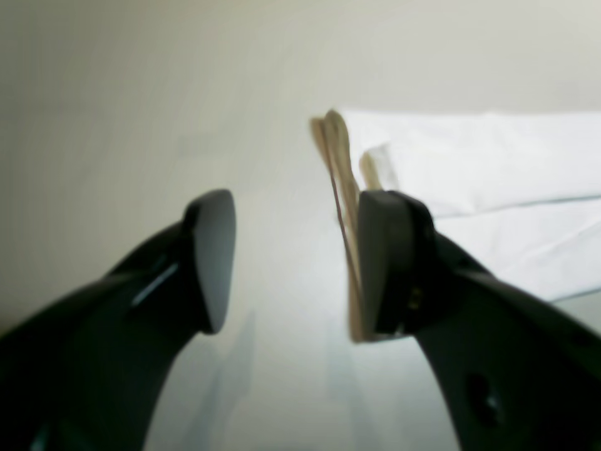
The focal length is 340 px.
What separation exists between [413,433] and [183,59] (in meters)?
0.321

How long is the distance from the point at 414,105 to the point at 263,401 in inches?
11.13

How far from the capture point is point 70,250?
204mm

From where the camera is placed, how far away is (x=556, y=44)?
1.416ft

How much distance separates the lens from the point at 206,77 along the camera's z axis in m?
0.268

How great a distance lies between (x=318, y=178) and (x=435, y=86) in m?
0.175

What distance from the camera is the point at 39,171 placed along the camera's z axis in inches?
8.37

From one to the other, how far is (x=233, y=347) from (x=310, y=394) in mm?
58

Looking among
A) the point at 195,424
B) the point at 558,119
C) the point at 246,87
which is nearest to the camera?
the point at 195,424

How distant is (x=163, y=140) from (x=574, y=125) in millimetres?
450

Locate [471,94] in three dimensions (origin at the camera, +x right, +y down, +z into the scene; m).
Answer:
(0.180, -0.137, 0.355)

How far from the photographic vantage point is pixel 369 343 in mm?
238

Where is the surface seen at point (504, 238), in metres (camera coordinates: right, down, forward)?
(0.185, 0.012, 0.305)

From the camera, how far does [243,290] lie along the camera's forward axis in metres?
0.225

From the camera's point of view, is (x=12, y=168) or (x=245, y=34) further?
(x=245, y=34)

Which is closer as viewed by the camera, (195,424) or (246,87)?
(195,424)

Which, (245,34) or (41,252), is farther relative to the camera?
(245,34)

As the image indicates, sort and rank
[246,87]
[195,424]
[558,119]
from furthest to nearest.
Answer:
[558,119], [246,87], [195,424]

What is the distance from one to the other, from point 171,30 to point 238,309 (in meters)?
0.225

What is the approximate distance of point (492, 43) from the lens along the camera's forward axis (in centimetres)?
39.3

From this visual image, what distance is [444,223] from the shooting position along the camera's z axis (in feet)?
0.951

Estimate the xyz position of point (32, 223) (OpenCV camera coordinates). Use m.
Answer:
(-0.159, -0.001, 0.202)

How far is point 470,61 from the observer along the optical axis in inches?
14.60
